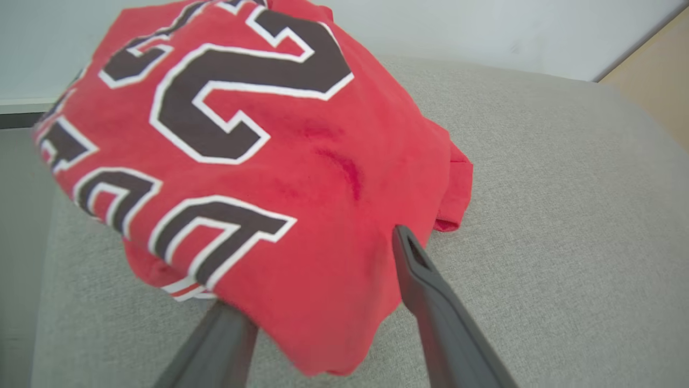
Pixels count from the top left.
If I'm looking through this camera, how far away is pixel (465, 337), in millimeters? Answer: 63 mm.
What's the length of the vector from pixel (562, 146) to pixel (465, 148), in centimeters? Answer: 14.2 cm.
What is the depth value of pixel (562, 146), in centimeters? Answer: 29.5 cm.
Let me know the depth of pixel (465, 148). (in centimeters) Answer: 25.5 cm.
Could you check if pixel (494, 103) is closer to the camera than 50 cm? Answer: Yes.
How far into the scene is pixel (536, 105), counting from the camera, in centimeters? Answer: 33.1 cm.
